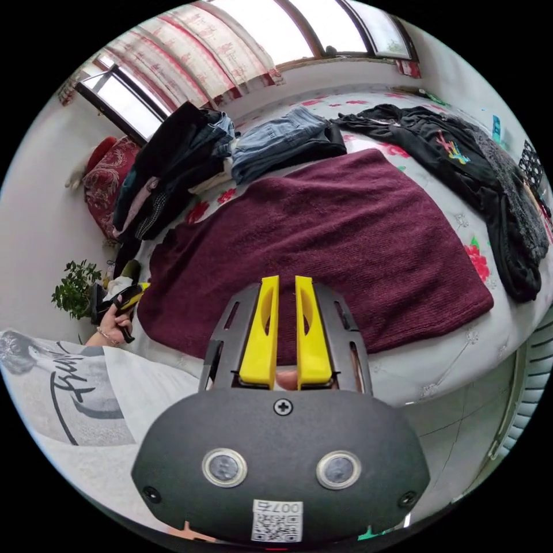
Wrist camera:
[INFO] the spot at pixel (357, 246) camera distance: 27 centimeters.
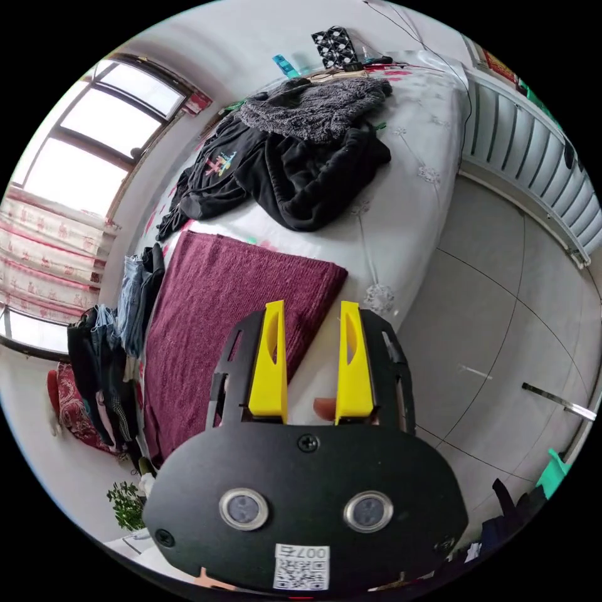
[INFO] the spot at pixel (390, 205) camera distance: 19 centimeters.
